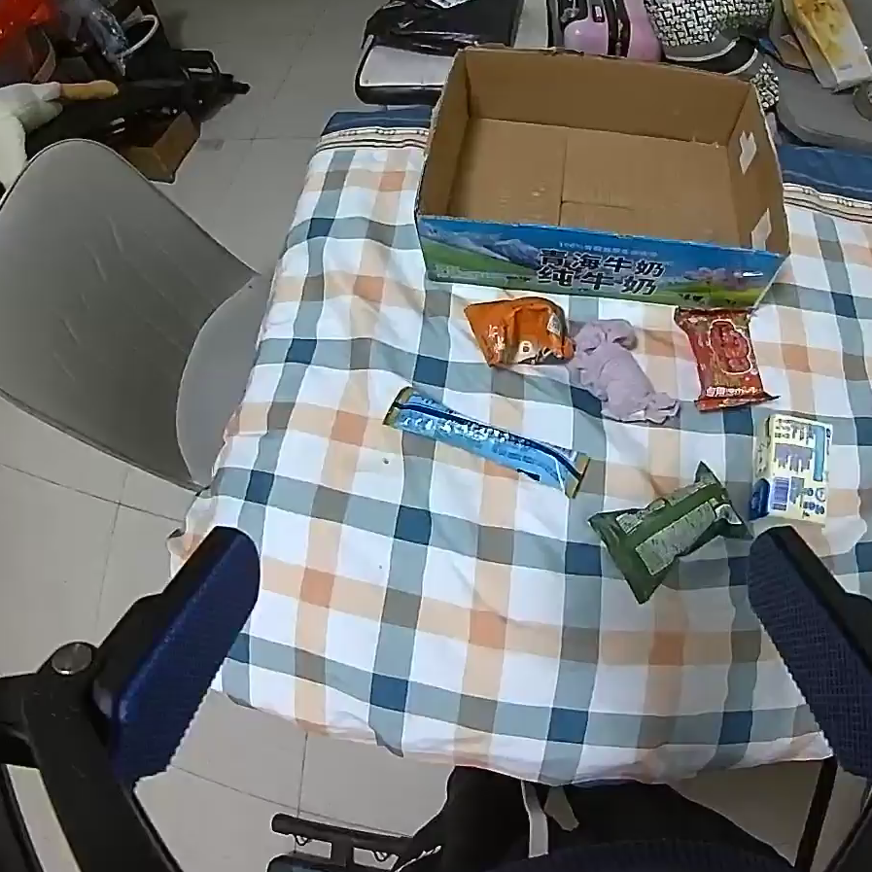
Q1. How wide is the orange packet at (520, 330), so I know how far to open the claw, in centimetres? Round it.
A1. about 9 centimetres

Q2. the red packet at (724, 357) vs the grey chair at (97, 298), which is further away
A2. the grey chair

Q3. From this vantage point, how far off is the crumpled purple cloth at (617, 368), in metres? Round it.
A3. about 0.55 metres

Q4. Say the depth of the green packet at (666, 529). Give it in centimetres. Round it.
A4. about 46 centimetres

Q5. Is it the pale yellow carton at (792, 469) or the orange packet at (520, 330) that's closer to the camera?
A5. the pale yellow carton

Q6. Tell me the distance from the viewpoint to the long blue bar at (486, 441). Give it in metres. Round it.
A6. about 0.52 metres

